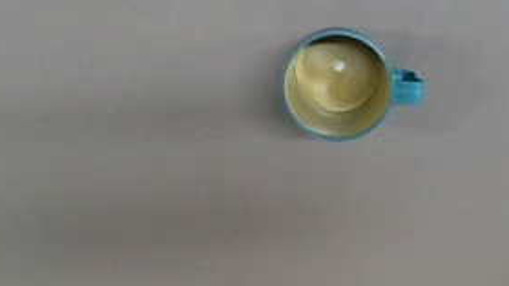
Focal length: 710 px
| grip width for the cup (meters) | 0.093 |
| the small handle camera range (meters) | 0.576 |
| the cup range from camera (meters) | 0.607 |
